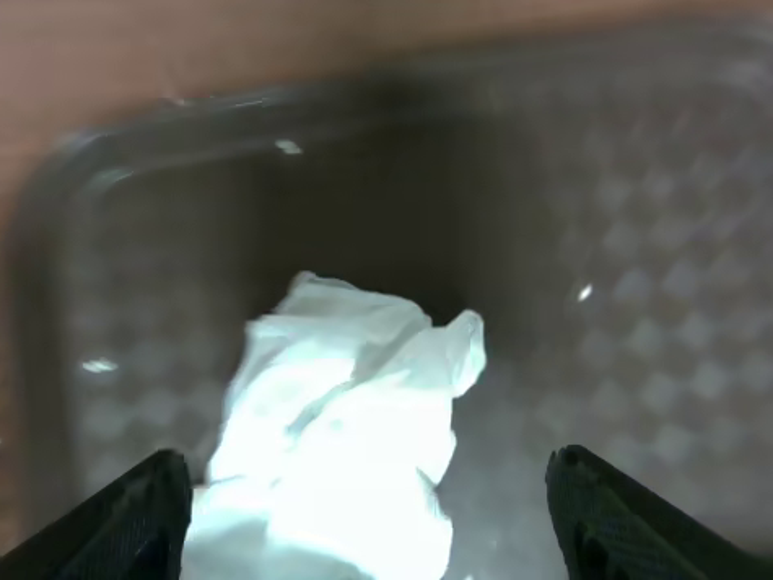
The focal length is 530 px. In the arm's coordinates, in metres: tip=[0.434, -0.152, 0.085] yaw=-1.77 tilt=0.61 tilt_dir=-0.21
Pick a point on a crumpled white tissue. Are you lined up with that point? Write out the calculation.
Crumpled white tissue: pixel (352, 399)
Going straight down, the gripper lands at: (364, 435)
Gap right in the image ≈ -0.004 m
Gap up in the image ≈ 0.010 m
Image right, in the arm's axes = (cos(yaw), sin(yaw)) = (cos(-1.77), sin(-1.77)) = (-0.198, -0.980)
Image up, in the arm's axes = (-sin(yaw), cos(yaw)) = (0.980, -0.198)
Move = gap right · image right + gap up · image up = -0.004 · (-0.198, -0.980) + 0.010 · (0.980, -0.198) = (0.011, 0.002) m
Goal = tip + move = (0.434, -0.152) + (0.011, 0.002) = (0.445, -0.150) m
Distance to move = √(0.011² + 0.002²) = 0.011 m
Lined up (within 0.02 m)? 0.011 < 0.02, so yes
